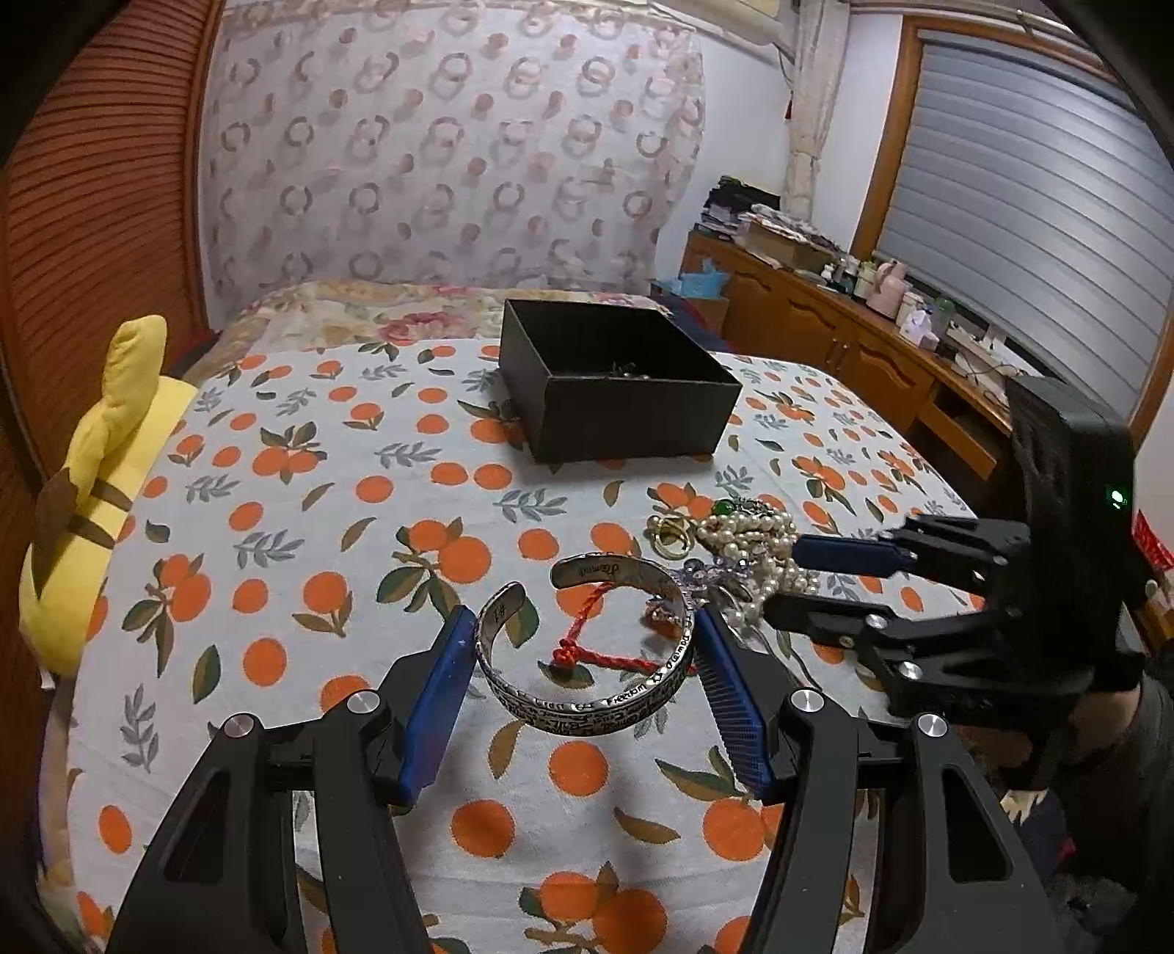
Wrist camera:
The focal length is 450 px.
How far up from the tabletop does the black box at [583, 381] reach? About 0.057 metres.
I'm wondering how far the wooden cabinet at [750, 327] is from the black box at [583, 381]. About 1.845 metres.
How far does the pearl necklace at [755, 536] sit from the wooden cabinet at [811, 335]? About 1.617 metres.
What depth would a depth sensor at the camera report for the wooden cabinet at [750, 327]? About 1.784 metres.
